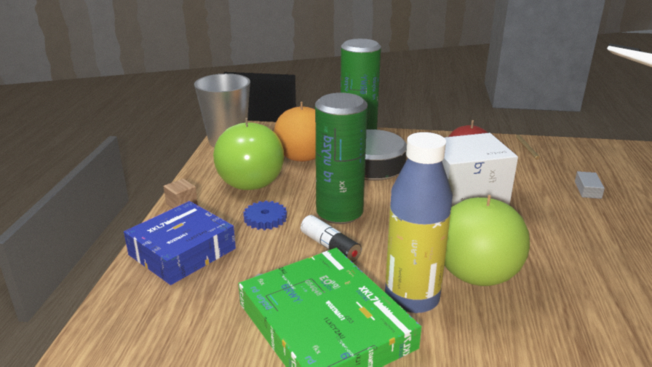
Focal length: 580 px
Can you estimate how far the point at 438,338 is from the box near 180,242 (inches)? Answer in a sentence.
From the box near 180,242 to the point at 438,338 it is 10.0 inches.

42 inches — is the can near 362,74 closer than that to the camera?
Yes

please estimate depth for the battery near 330,237
Use inches. Answer in a sentence.
By my estimate, the battery near 330,237 is 22.8 inches from the camera.

What's the z-distance of the bottle near 419,226 from the camera (inches)? Answer in a sentence.
The camera is separated from the bottle near 419,226 by 18.4 inches.

Depth estimate for the point at 639,60, please. Use inches. Answer in a sentence.
Along the camera's viewing axis, the point at 639,60 is 21.2 inches out.

Find the depth of the box near 180,242. Use inches. Answer in a sentence.
The estimated depth of the box near 180,242 from the camera is 21.8 inches.

